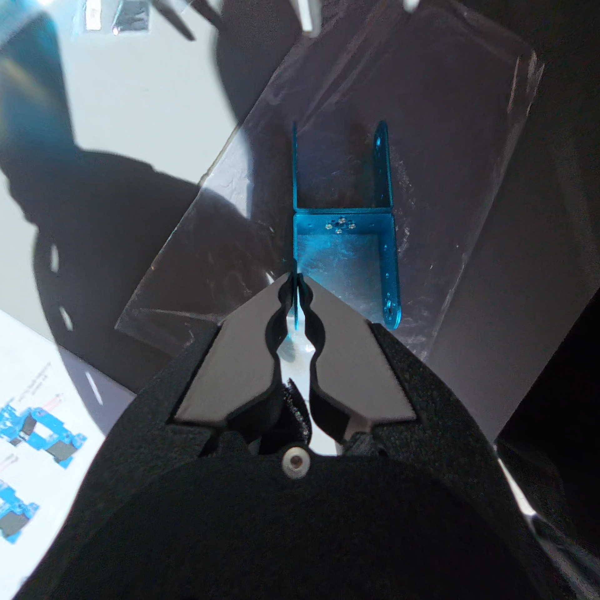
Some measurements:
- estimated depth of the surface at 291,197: 168 millimeters
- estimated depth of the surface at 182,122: 178 millimeters
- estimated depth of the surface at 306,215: 145 millimeters
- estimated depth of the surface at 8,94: 182 millimeters
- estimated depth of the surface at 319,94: 181 millimeters
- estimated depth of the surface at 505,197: 167 millimeters
